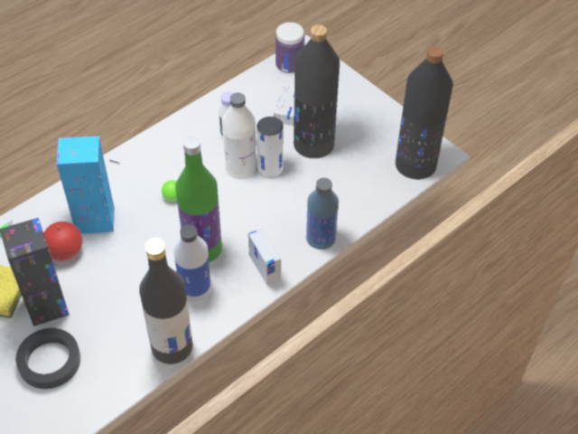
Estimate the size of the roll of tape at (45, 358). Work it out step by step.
Physical span ≈ 11.0 cm
Opposite edges: (17, 368), (79, 348)
Span in pixels = √((79 − 17)² + (368 − 348)²) = 65 px
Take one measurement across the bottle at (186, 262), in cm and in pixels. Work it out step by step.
Physical span ≈ 5.9 cm
Opposite edges: (175, 264), (208, 260)
Span in pixels = √((208 − 175)² + (264 − 260)²) = 33 px
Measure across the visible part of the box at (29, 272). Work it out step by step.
Physical span ≈ 6.7 cm
Opposite edges: (14, 278), (53, 265)
Span in pixels = √((53 − 14)² + (278 − 265)²) = 41 px
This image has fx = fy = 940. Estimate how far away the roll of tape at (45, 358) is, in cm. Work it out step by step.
Depth = focal length × physical span ÷ span in pixels = 940 × 11.0 ÷ 65 = 159.1 cm
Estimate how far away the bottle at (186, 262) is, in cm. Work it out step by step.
Depth = focal length × physical span ÷ span in pixels = 940 × 5.9 ÷ 33 = 168.1 cm
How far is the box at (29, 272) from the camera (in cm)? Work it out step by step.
Depth = focal length × physical span ÷ span in pixels = 940 × 6.7 ÷ 41 = 153.6 cm
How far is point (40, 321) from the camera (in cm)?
171.0
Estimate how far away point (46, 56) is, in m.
3.08
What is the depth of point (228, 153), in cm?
188.8
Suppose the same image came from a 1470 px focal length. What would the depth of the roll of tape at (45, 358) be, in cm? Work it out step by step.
Depth = focal length × physical span ÷ span in pixels = 1470 × 11.0 ÷ 65 = 248.8 cm
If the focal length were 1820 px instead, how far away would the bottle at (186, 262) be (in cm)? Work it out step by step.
Depth = focal length × physical span ÷ span in pixels = 1820 × 5.9 ÷ 33 = 325.4 cm
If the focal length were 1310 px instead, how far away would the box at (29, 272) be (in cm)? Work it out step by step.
Depth = focal length × physical span ÷ span in pixels = 1310 × 6.7 ÷ 41 = 214.1 cm
